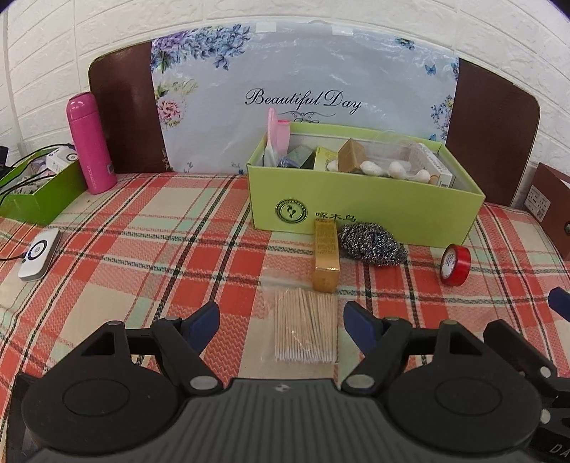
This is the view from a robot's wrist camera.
From the viewpoint of this photo, pixel (104, 60) is 32.2 cm away.
Pixel (453, 66) is at a depth of 27.3 cm.
Relative to the camera, pixel (249, 80) sits at a depth of 34.2 cm.
From the lens, pixel (186, 228) is about 32.9 cm away.
Subtracting the depth of pixel (406, 61) from that of pixel (54, 225) gives 4.7 cm.
Measured point to point, pixel (453, 66) and pixel (186, 228) are 46.3 cm apart.
The camera depth at pixel (348, 76) is 32.1 cm.
